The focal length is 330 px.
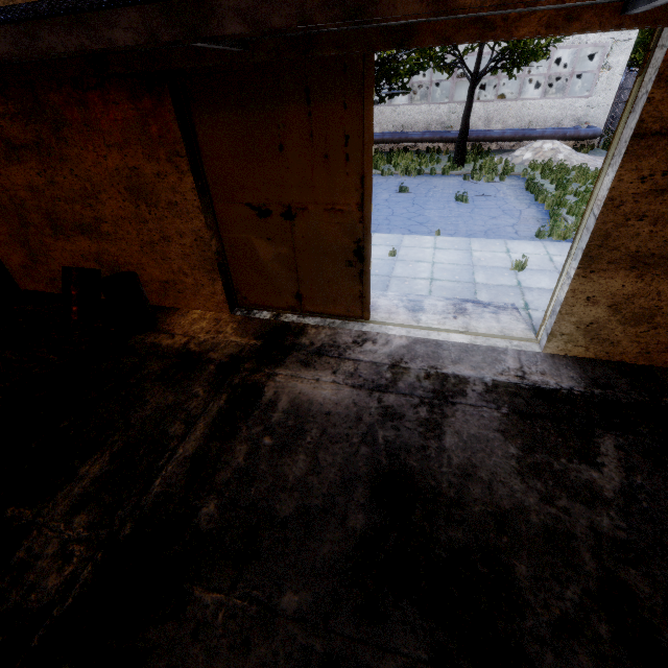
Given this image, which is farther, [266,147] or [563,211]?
[563,211]

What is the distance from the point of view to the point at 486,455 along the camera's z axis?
12.8 ft

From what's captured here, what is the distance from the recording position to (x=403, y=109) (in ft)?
74.5

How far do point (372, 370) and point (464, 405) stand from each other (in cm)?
141

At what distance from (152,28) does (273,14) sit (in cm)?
82

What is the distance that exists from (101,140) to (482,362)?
6872 mm

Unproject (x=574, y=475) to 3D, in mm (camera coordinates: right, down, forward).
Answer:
(2632, 1547, 3654)

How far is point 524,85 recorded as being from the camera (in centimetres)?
2811

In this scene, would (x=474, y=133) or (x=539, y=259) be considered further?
(x=474, y=133)

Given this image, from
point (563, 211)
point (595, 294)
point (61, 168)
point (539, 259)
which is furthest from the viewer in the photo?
point (563, 211)

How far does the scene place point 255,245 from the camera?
593 centimetres

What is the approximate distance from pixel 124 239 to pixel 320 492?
19.0 ft

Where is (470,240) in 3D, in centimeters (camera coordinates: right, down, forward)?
(414, -284, 1014)

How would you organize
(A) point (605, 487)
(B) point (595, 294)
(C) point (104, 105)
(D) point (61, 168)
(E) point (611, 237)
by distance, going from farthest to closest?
(D) point (61, 168) > (C) point (104, 105) > (B) point (595, 294) > (E) point (611, 237) > (A) point (605, 487)

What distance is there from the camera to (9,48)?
2.39 metres

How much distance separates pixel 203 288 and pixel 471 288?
5.91 meters

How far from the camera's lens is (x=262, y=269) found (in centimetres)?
620

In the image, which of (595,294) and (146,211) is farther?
(146,211)

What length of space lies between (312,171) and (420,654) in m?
5.49

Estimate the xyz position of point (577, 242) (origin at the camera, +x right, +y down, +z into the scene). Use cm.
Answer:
(326, -122, 447)

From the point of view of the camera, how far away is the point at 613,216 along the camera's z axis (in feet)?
13.1

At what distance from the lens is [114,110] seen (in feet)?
16.0

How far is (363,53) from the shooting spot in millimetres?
3977
